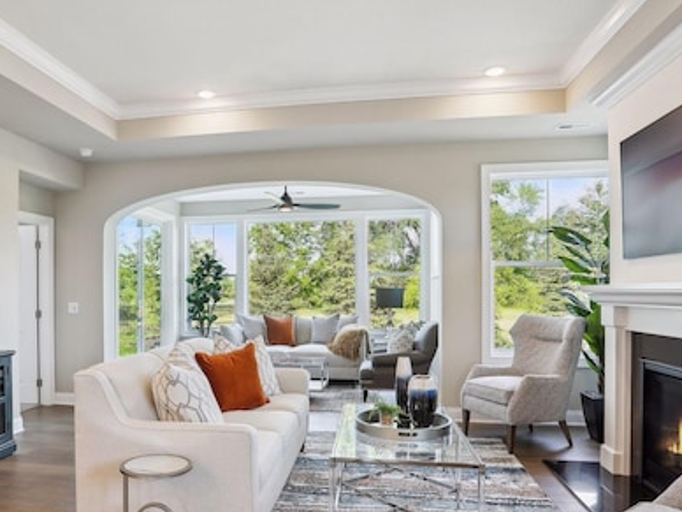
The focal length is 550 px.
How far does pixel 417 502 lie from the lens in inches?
124

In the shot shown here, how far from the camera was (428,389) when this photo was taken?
9.68 ft

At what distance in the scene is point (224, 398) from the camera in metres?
3.27

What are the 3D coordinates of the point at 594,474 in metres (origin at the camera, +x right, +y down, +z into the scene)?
(1.66, 1.46, 3.80)

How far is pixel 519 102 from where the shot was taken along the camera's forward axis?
461 cm

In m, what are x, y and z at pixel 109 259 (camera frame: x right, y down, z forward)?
(-2.54, 0.04, 5.77)

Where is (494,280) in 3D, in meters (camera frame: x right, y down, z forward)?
(1.41, 0.25, 5.41)

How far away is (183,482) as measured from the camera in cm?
228

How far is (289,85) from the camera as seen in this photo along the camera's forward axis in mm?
4470

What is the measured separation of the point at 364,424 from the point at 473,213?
9.50 feet

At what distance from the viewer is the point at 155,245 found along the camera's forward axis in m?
8.09

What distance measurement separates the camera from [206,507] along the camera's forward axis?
228cm

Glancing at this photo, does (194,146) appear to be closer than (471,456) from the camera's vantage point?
No

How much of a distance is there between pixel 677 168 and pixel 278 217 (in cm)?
613

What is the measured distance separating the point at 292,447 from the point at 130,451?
1.17 metres

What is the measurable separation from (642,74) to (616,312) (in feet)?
4.81

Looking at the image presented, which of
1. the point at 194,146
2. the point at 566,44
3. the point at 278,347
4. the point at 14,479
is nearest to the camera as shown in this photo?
the point at 14,479

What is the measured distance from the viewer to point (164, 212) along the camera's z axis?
26.7ft

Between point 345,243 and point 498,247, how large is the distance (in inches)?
133

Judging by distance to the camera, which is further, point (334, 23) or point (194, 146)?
point (194, 146)

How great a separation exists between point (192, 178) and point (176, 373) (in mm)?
3305

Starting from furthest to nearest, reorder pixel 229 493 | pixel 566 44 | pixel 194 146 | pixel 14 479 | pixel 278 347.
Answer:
pixel 278 347 > pixel 194 146 > pixel 566 44 > pixel 14 479 > pixel 229 493

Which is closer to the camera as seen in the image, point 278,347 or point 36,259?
point 36,259
